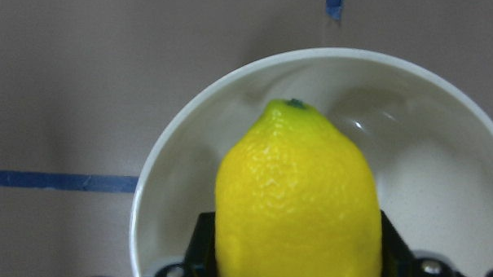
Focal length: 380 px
Getting the TCP in line with the lemon at pixel column 297, row 212 takes 1 mm to the right and 18 mm up.
In camera coordinates, the lemon at pixel column 297, row 212 has a depth of 135 mm.
